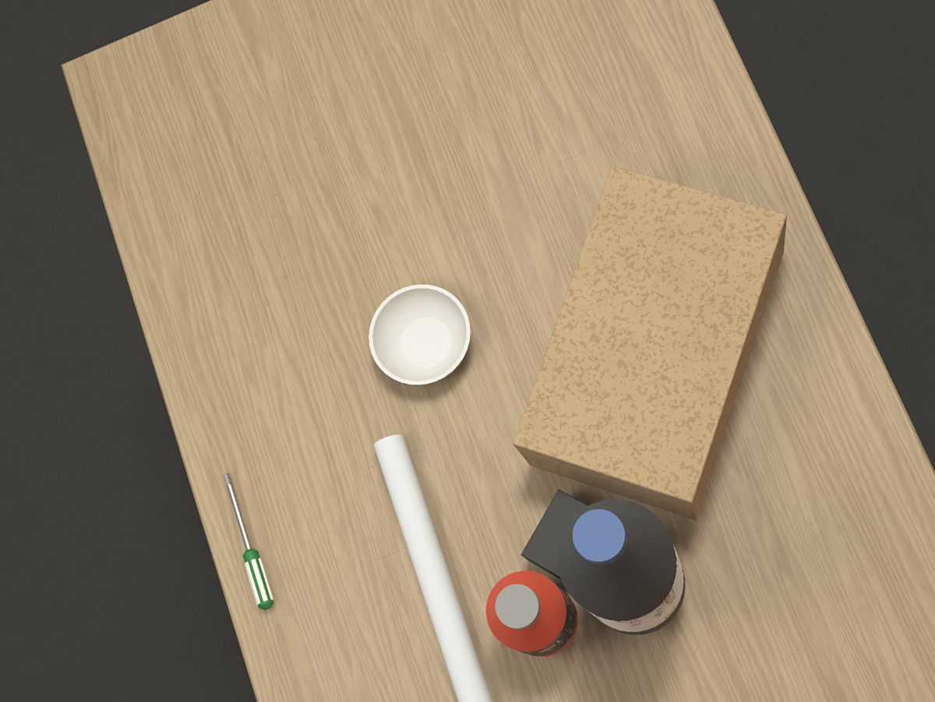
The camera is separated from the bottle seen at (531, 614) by 101.3 cm.
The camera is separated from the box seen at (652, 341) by 108.1 cm.
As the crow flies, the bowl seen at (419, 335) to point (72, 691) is 115.0 cm.
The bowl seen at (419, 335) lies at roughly 120.9 cm from the camera.
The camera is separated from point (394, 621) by 115.9 cm.
